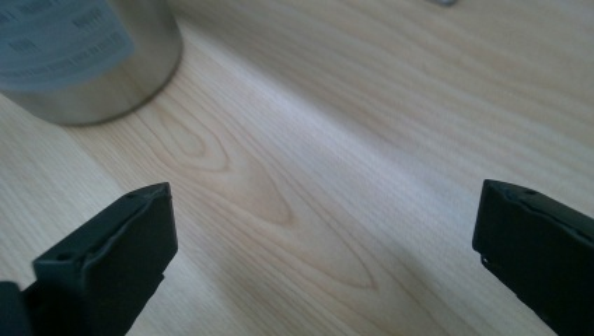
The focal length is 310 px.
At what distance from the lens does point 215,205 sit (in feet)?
0.41

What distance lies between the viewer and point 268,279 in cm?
11.4

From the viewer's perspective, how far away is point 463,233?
11.9 centimetres

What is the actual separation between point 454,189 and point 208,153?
0.349 ft

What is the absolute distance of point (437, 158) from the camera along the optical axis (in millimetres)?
132

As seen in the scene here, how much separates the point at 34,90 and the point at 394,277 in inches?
6.17

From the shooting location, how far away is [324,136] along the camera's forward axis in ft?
0.45

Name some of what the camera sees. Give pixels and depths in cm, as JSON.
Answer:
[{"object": "steel canister", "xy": [84, 56], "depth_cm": 11.3}]

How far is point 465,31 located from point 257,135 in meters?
0.12

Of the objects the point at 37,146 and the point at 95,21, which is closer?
the point at 95,21

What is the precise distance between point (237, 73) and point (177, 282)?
10.0 centimetres

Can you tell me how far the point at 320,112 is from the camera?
0.468 feet

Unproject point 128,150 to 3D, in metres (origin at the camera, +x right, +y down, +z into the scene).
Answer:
(-0.076, -0.008, 0.137)

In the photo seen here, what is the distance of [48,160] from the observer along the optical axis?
5.36 inches

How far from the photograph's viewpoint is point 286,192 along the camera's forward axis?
12.7 centimetres

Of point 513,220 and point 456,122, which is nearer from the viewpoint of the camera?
point 513,220

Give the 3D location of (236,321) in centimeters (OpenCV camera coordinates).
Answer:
(-2.2, 5.5, 10.8)

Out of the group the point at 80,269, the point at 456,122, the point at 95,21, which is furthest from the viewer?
the point at 456,122
